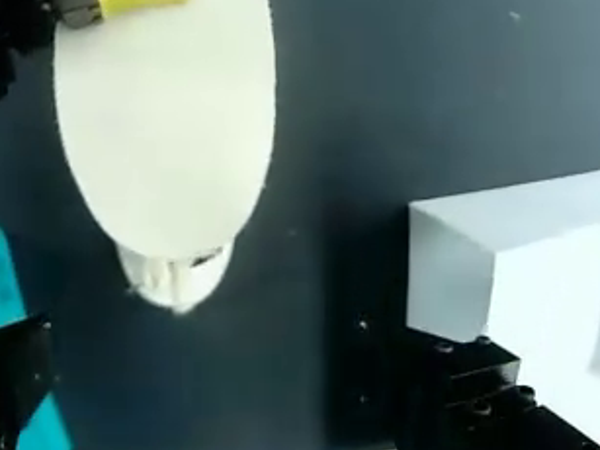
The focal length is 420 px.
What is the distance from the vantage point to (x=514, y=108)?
1.209 feet

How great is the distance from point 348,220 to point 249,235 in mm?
89

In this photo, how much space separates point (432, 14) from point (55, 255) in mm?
412

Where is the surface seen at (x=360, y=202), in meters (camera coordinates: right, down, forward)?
(0.054, -0.019, 0.363)

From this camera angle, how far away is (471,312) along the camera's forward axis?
0.871 feet

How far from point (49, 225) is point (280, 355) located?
0.819ft

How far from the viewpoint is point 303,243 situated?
0.364m

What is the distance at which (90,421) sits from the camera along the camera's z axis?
384mm

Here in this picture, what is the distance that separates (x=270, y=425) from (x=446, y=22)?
1.440ft

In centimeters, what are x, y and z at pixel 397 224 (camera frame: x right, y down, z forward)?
(9.1, 0.0, 37.5)

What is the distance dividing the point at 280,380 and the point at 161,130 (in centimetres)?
33.0

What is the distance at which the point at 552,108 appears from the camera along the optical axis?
37.7 cm

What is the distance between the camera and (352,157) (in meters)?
0.351

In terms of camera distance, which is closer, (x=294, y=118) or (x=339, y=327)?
(x=294, y=118)

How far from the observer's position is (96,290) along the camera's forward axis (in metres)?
0.344

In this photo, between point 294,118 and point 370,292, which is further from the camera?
point 370,292

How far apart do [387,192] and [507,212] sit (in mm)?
110

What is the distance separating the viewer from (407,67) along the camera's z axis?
33.9 cm

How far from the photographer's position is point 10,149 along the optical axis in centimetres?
29.6

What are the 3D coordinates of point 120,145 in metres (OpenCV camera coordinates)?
(-0.061, -0.027, 0.130)

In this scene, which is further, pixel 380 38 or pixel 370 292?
pixel 370 292

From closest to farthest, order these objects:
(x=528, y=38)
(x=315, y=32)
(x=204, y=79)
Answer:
1. (x=204, y=79)
2. (x=315, y=32)
3. (x=528, y=38)

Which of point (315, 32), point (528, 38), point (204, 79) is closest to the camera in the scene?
point (204, 79)
